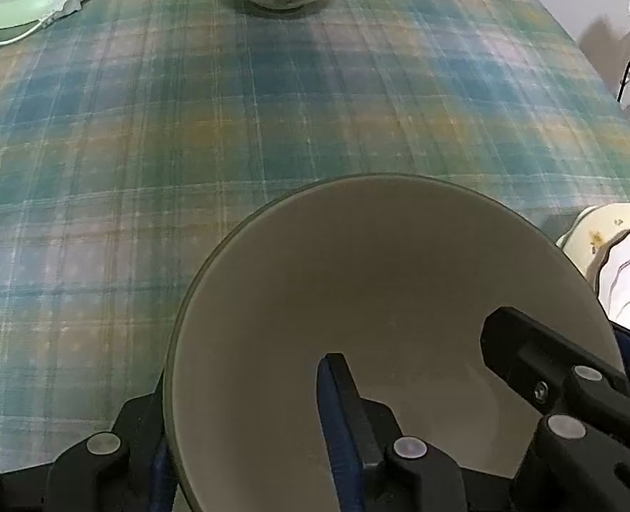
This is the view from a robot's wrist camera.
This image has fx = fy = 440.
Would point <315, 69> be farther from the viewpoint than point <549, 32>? no
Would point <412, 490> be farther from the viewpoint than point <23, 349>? no
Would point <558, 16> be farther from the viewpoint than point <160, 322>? yes
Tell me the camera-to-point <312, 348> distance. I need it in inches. Roughly 5.1 in.
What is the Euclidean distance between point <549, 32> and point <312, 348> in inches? The distance is about 18.3 in.
